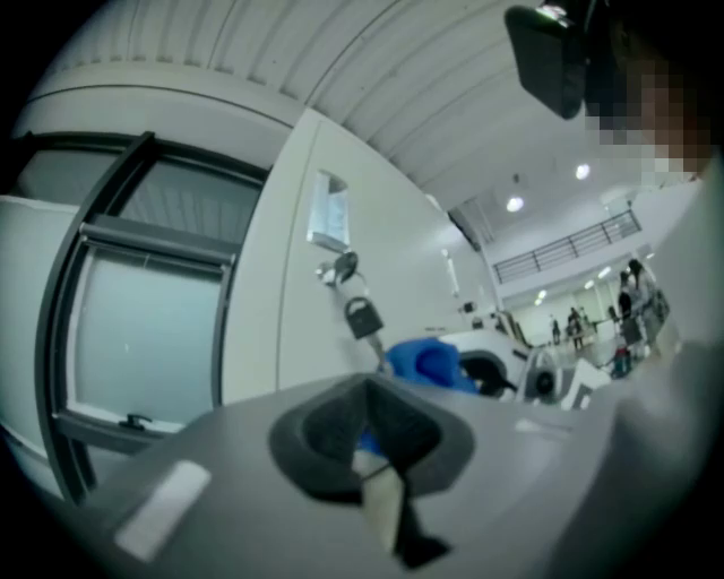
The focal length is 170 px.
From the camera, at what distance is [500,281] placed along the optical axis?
4.869 m

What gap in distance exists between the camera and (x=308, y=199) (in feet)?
0.481

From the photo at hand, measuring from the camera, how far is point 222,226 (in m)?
0.771

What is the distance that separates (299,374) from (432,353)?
0.290 ft

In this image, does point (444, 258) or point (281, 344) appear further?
point (444, 258)

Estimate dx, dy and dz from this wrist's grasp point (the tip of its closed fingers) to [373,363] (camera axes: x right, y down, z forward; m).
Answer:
(0.001, 0.011, 0.031)

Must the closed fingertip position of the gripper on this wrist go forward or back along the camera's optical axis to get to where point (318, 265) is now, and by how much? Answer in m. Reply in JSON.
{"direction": "forward", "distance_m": 0.025}

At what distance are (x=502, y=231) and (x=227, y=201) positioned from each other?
6.700 metres

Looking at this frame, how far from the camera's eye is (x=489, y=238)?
16.205ft

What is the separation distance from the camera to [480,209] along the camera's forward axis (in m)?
3.881

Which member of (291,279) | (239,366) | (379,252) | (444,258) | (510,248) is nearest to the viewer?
(239,366)

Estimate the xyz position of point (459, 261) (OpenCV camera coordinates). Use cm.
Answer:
(26.2, -7.6, 42.6)

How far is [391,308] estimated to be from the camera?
7.03 inches

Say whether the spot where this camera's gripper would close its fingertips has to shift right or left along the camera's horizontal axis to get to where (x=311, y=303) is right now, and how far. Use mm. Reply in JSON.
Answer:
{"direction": "left", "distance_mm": 46}

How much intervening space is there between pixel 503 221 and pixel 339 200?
624.7cm

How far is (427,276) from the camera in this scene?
25.7cm

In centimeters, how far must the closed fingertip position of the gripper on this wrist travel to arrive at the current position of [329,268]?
8.2

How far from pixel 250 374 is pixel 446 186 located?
5.864 ft

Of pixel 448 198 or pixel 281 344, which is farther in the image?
pixel 448 198

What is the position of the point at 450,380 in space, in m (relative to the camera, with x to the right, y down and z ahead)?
(0.058, 0.061, 0.099)

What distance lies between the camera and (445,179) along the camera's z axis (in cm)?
131.4

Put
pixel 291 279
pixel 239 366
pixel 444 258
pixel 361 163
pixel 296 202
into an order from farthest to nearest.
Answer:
pixel 444 258
pixel 361 163
pixel 296 202
pixel 291 279
pixel 239 366

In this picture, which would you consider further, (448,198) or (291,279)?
(448,198)

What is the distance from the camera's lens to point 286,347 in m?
0.100

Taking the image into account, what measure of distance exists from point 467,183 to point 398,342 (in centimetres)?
163.6

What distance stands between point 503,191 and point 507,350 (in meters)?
5.391

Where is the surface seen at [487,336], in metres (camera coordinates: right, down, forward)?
(0.109, 0.041, 0.129)
